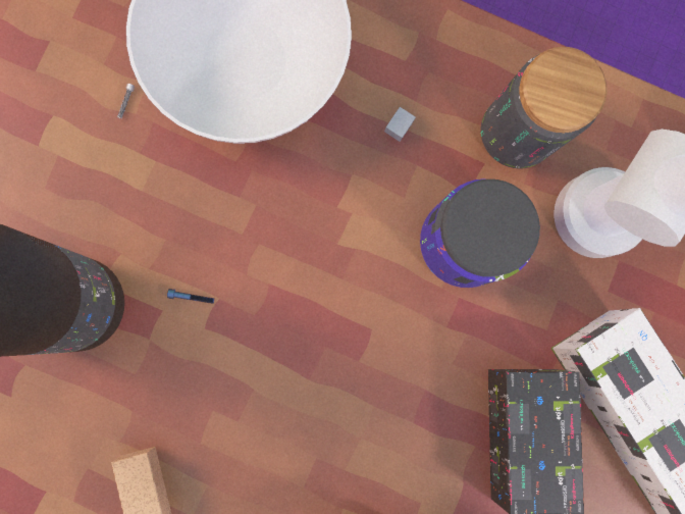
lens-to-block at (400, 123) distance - 76.9 centimetres
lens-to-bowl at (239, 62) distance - 77.9 centimetres
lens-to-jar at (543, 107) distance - 64.5 centimetres
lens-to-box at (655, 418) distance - 70.0 centimetres
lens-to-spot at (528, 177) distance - 78.8 centimetres
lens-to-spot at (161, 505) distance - 70.5 centimetres
